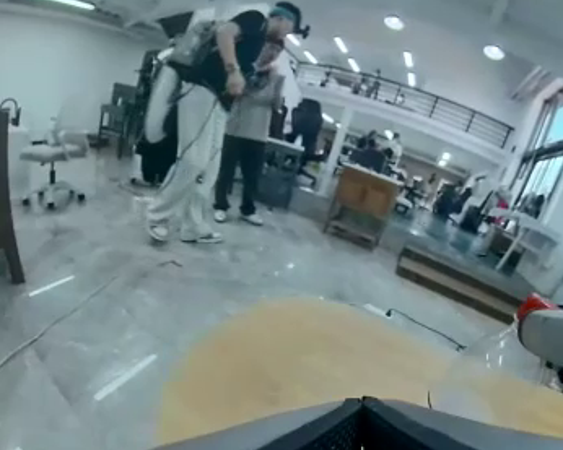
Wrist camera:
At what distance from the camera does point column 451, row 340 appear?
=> 112.9 centimeters.
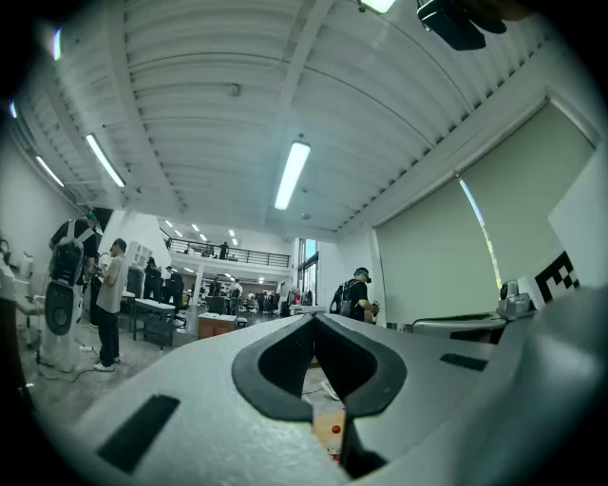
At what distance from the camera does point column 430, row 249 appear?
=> 162.3 centimeters.
